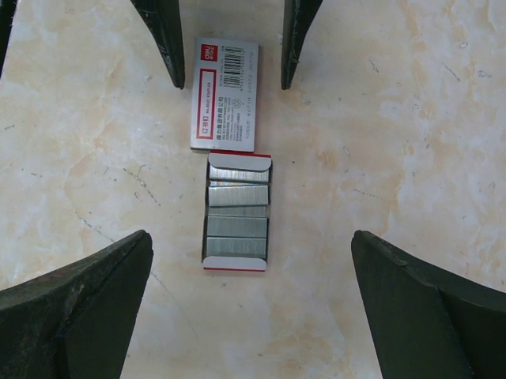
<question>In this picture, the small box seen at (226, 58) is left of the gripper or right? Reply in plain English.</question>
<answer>To line up with the small box seen at (226, 58), the gripper must shift left.</answer>
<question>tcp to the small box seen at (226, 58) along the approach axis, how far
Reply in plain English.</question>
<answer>The small box seen at (226, 58) lies ahead of the gripper tips, along the gripper axis, by 11.6cm.</answer>
